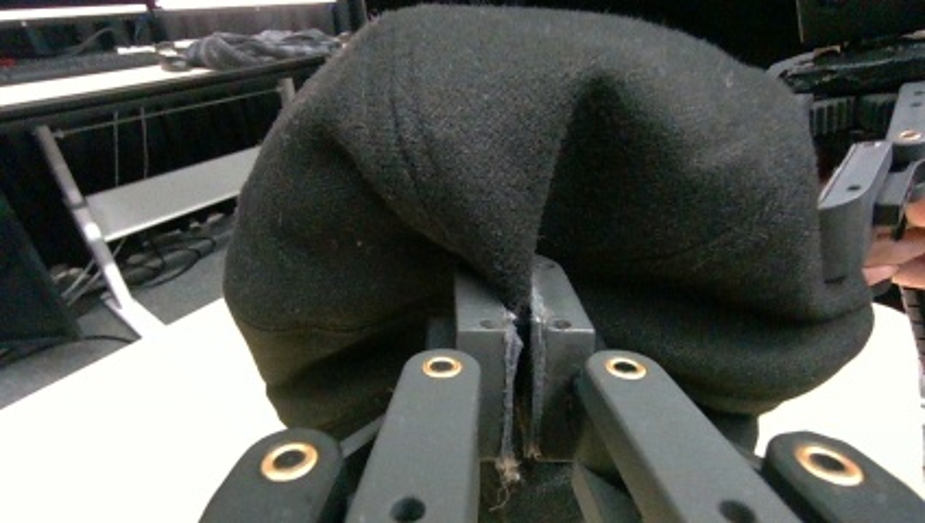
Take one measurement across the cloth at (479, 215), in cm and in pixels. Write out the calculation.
Physical size ≈ 13.4 cm
Opposite edges: (235, 228), (814, 198)
Size in the image = √((814 − 235)² + (228 − 198)²) = 580 px
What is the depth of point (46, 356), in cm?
139.3
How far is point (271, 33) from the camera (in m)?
1.278
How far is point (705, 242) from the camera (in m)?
0.110
